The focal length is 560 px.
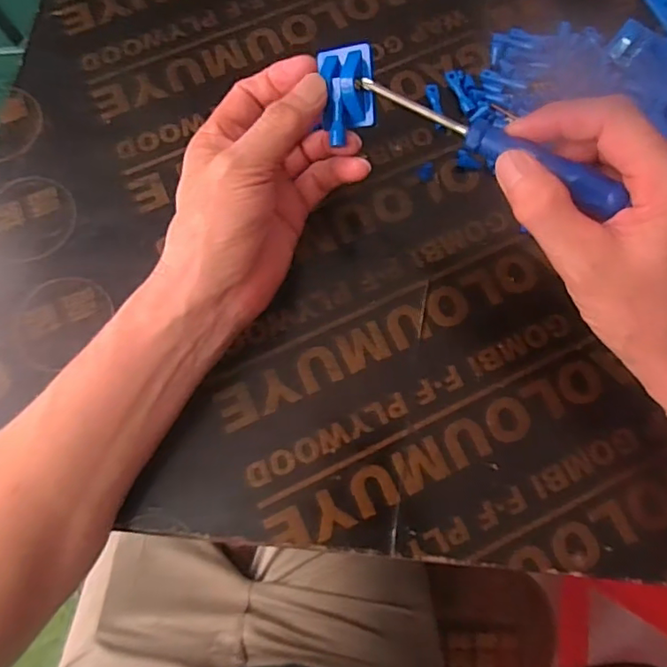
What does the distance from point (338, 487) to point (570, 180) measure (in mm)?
221

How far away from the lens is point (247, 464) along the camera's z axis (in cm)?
35.4

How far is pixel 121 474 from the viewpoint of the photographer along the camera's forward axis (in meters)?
0.315

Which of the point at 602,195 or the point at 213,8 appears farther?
the point at 213,8

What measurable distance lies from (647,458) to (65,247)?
0.405m

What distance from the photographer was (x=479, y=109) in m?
0.395

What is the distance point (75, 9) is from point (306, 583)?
0.539 m

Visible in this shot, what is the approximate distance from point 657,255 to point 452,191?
170 mm

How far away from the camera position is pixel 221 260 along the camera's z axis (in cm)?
28.2

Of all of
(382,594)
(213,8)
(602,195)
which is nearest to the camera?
(602,195)

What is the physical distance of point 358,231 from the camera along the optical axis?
382 millimetres

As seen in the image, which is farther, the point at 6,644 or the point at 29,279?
the point at 29,279

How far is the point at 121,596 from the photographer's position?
589 mm

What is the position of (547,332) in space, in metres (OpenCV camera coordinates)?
(0.143, -0.002, 0.369)

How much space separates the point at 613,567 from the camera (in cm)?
34.0

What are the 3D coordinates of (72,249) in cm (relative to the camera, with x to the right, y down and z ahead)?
(-17.8, -5.8, 38.1)

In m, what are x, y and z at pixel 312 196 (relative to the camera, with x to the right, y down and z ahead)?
(-0.013, -0.085, 0.339)

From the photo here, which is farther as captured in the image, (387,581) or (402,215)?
(387,581)

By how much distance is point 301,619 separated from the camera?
542mm

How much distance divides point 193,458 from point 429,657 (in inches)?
13.91

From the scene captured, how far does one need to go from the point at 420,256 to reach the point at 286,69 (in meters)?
0.150

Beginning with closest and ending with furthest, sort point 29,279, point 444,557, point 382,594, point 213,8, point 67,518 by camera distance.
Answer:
point 67,518 < point 444,557 < point 29,279 < point 213,8 < point 382,594

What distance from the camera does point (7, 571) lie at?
0.288 meters
